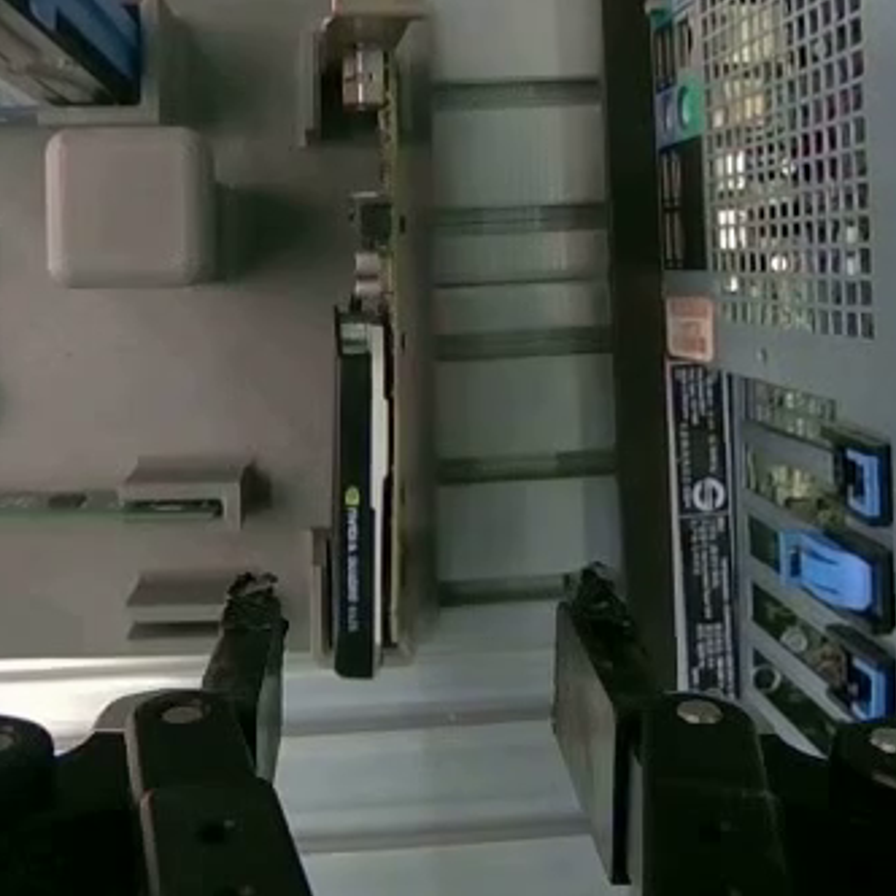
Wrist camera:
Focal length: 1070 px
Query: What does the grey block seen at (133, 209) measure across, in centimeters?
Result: Approx. 3.0 centimeters.
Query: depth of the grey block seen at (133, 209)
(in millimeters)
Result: Approx. 190 millimeters.
